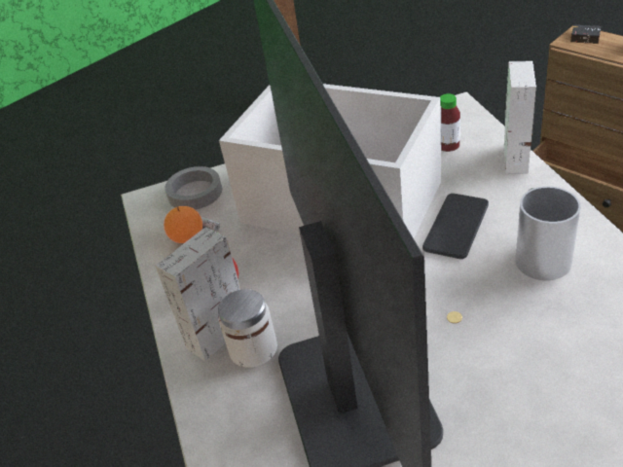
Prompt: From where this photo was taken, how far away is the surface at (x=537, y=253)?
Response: About 100.0 cm from the camera.

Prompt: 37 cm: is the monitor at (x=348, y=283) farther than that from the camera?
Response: yes

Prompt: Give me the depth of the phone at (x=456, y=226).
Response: I'd estimate 113.3 cm.

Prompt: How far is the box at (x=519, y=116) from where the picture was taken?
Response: 115.3 cm from the camera.

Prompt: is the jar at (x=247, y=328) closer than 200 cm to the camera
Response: yes

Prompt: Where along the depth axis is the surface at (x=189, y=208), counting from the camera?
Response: Roughly 118.4 cm.

